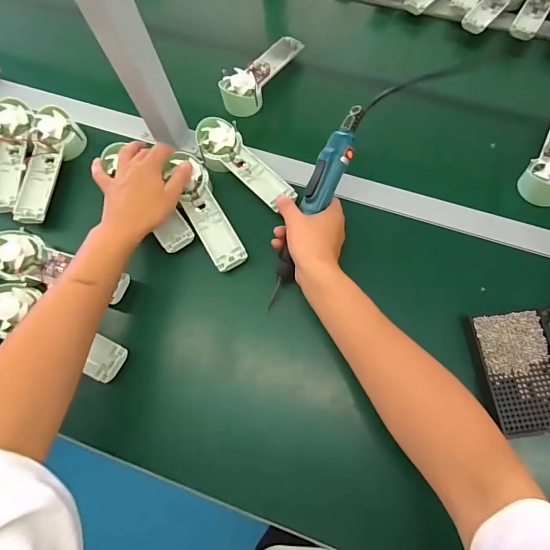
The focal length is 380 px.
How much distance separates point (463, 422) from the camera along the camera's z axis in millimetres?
329

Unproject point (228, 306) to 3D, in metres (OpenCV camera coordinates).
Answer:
(-0.058, 0.039, 0.507)

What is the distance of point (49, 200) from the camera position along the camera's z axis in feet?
1.79

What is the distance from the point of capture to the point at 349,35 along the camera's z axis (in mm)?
760

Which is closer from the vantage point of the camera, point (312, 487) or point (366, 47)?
point (312, 487)

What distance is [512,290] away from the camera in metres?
0.47

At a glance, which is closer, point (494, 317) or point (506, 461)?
point (506, 461)

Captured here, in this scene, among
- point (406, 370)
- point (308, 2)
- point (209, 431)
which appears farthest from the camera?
point (308, 2)

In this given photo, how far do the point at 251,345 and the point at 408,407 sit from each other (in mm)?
205

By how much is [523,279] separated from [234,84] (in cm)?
50.1

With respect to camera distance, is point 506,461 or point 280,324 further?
point 280,324

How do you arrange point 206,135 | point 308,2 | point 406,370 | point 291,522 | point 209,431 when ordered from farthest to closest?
point 308,2
point 206,135
point 209,431
point 291,522
point 406,370

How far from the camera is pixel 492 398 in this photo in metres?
0.42

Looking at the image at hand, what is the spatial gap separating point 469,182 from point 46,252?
0.62 metres

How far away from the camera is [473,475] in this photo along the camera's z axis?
31.7 centimetres

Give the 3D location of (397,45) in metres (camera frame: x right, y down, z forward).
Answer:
(0.249, -0.466, 0.717)

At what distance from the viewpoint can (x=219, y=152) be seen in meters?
0.54

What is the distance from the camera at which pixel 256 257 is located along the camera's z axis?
0.50 metres

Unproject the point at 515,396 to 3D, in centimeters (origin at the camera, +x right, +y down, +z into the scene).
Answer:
(27.4, 13.7, 42.5)

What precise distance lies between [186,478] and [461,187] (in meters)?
0.55

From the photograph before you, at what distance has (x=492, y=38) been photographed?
24.97 inches

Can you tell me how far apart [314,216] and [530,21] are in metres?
0.55

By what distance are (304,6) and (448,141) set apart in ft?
1.46
